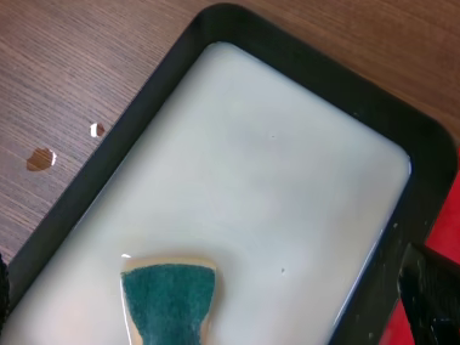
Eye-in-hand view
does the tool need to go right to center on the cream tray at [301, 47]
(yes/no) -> yes
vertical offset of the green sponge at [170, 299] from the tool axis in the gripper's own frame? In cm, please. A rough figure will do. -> Move the gripper 13 cm down.
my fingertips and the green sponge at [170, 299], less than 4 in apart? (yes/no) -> no
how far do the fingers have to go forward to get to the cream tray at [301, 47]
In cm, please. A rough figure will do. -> 18 cm ahead.
